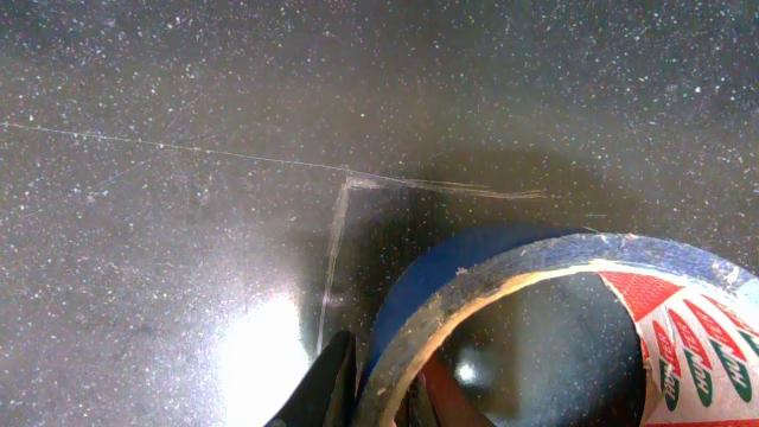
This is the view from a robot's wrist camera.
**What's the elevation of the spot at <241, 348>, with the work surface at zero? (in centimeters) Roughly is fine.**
0 cm

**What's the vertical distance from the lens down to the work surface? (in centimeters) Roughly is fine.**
12 cm

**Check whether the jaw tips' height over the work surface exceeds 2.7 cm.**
no

